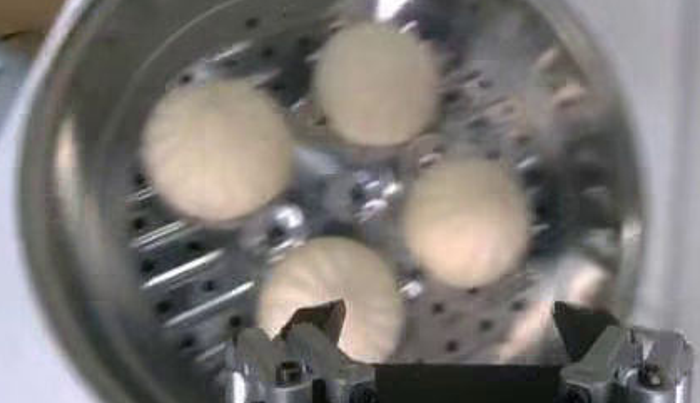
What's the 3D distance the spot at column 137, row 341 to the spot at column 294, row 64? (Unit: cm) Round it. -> 18cm
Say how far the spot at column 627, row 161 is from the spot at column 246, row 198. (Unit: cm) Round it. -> 20cm
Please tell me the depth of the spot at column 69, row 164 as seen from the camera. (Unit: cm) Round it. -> 27cm
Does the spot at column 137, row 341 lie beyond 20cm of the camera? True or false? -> true
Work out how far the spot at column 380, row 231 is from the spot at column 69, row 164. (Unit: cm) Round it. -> 16cm
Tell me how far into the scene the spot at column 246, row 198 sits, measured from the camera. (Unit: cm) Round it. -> 29cm
